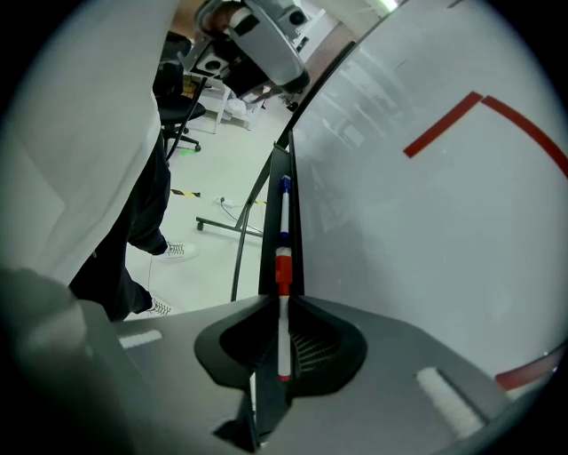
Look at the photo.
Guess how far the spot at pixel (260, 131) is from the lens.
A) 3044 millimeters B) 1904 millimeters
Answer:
B)
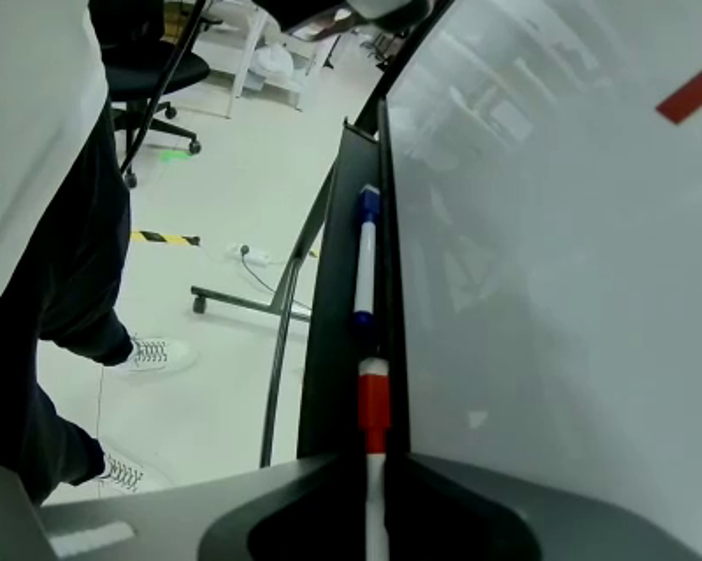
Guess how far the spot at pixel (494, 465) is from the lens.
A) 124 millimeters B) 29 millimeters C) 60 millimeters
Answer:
C)
